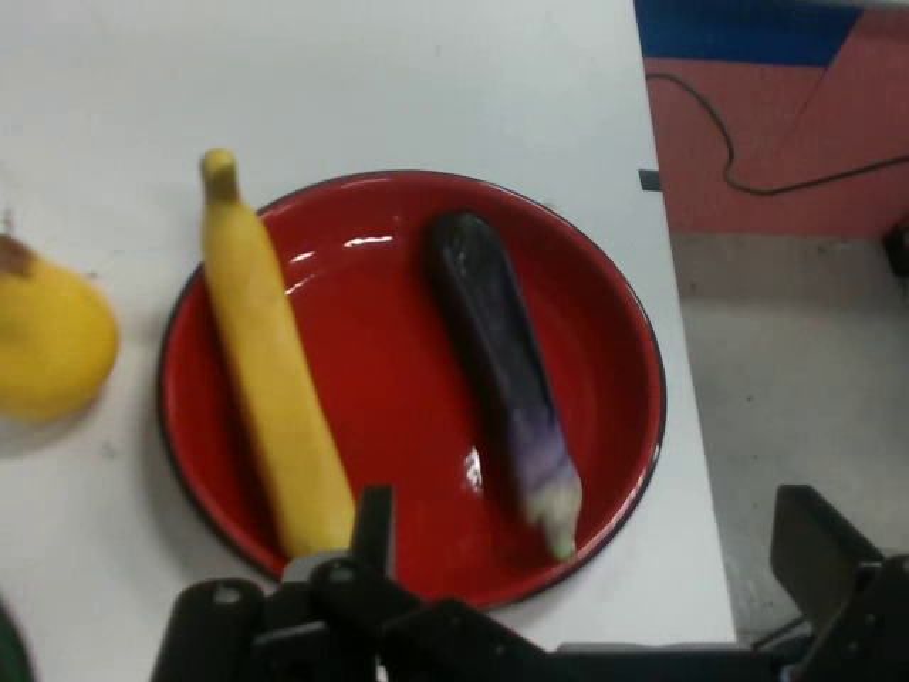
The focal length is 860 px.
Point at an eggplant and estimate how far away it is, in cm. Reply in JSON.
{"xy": [504, 377], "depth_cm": 42.1}
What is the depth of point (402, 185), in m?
0.471
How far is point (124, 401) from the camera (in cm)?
42.4
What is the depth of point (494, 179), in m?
0.519
